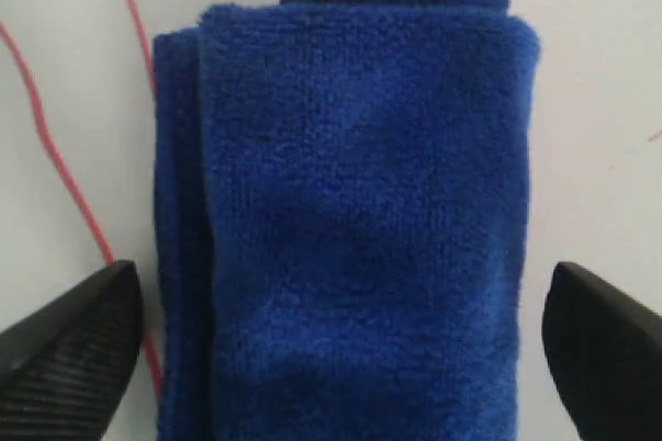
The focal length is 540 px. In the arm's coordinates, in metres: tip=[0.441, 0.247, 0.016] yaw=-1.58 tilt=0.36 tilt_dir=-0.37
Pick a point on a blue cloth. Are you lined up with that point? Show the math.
Blue cloth: pixel (343, 194)
Spot straight below the gripper: (347, 299)
Offset right in the image ≈ -0.005 m
Offset up in the image ≈ 0.025 m
Image right, in the arm's axes = (cos(yaw), sin(yaw)) = (cos(-1.58), sin(-1.58)) = (-0.009, -1.000)
Image up, in the arm's axes = (-sin(yaw), cos(yaw)) = (1.000, -0.009)
Move = offset right * image right + offset up * image up = -0.005 * (-0.009, -1.000) + 0.025 * (1.000, -0.009) = (0.025, 0.005) m
Target = tip + move = (0.441, 0.247) + (0.025, 0.005) = (0.466, 0.252) m
Distance to move = sqrt(0.025^2 + 0.005^2) = 0.025 m
Lined up (within 0.02 m)? 0.025 >= 0.02, so no
